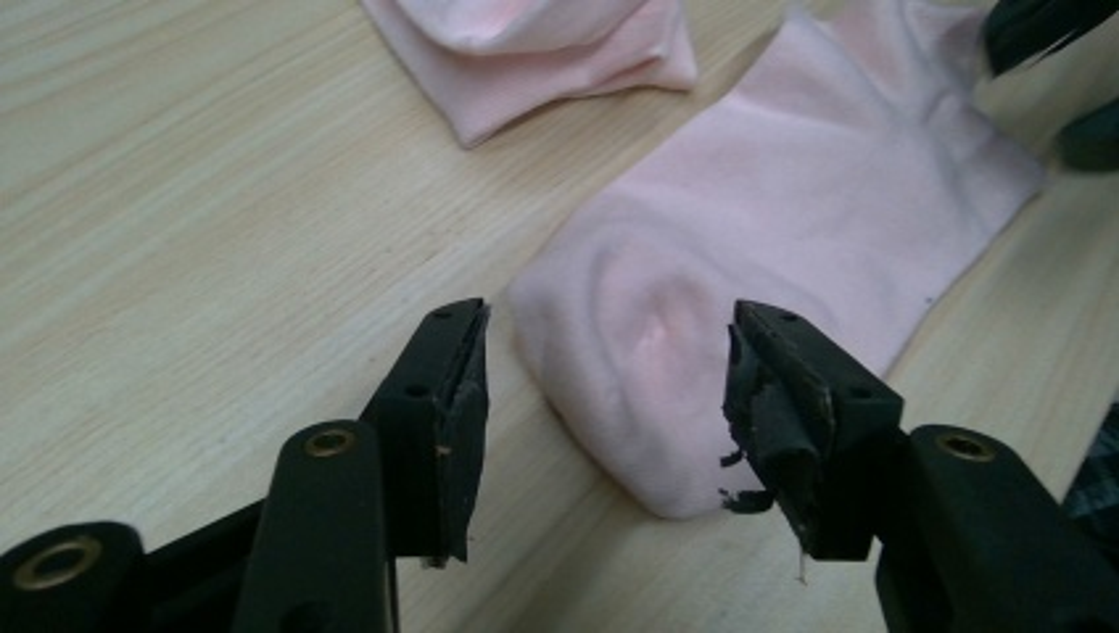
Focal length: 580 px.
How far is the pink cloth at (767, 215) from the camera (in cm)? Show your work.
Physical size ≈ 8.2 cm
Opposite edges: (685, 128), (897, 352)
Apparent size = √((897 − 685)² + (352 − 128)²) = 308 px
Depth = focal length × physical size ÷ apparent size = 580 × 8.2 ÷ 308 = 15.4 cm
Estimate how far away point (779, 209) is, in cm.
15.6
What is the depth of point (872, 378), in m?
0.074
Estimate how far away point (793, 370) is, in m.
0.080
